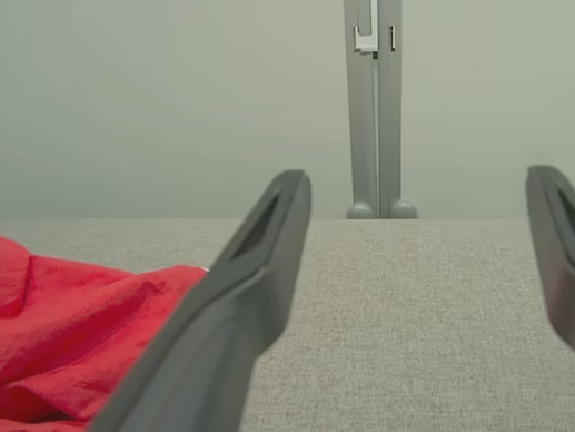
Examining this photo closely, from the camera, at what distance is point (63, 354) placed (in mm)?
303

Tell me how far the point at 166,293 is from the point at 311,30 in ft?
1.62

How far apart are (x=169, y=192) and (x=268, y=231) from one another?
0.80 m

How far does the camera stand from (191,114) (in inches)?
32.11

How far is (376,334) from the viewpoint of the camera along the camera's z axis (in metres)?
0.36

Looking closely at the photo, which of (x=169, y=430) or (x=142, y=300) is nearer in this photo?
(x=169, y=430)

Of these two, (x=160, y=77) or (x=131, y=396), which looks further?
(x=160, y=77)

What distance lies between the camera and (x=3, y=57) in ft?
2.73

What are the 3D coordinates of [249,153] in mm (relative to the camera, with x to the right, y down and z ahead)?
(-53, -93, 826)

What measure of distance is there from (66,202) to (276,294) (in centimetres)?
89.6

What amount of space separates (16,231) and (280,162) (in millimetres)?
362

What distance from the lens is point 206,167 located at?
0.85 meters

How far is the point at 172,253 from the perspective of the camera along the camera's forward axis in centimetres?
48.5

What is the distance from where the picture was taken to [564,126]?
0.72 meters

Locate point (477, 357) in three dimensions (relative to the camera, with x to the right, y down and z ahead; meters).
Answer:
(0.115, 0.087, 0.331)

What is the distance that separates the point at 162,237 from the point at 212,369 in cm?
45.7

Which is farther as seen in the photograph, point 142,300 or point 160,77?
point 160,77

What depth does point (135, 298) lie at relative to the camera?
32.8cm

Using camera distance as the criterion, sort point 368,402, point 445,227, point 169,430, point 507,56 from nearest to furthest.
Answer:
1. point 169,430
2. point 368,402
3. point 445,227
4. point 507,56

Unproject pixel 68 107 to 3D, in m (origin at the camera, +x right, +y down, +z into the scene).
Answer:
(-0.311, -0.159, 0.849)

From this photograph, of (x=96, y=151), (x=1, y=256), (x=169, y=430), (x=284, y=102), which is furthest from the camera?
(x=96, y=151)

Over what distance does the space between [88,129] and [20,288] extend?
0.55 metres

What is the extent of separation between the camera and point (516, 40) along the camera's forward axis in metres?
0.68
